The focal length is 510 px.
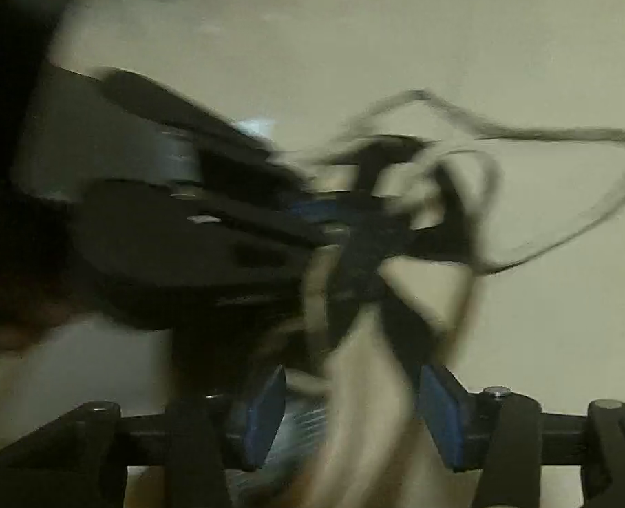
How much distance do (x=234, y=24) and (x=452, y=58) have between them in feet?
1.10

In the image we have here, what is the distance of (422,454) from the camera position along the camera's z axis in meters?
0.20

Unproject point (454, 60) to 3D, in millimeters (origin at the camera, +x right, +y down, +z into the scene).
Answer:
(112, -154, 377)

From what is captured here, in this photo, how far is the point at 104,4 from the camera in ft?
3.54

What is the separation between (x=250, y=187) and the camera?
0.20 meters

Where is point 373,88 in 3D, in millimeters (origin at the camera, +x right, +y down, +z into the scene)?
(47, -131, 390)

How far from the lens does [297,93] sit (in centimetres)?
42.8

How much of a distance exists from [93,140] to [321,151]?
22.8cm

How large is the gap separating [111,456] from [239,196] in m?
0.14

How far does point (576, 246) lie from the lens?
0.780 feet

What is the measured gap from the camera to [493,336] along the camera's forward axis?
227 millimetres

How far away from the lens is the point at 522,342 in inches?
8.62

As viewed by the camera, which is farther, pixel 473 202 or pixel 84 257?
pixel 473 202

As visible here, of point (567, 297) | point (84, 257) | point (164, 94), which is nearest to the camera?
point (84, 257)

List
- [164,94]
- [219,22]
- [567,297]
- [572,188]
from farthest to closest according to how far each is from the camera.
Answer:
1. [219,22]
2. [572,188]
3. [567,297]
4. [164,94]

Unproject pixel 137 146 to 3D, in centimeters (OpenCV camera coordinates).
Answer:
(-5.8, -3.5, 16.0)

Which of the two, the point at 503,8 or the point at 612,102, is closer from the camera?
the point at 612,102

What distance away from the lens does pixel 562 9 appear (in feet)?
1.23

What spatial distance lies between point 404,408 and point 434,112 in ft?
0.71

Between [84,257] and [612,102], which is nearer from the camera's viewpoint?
[84,257]

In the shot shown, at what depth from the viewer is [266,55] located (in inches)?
19.79

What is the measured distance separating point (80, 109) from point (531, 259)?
21.5 centimetres

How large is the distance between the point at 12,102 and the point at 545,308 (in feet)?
0.74
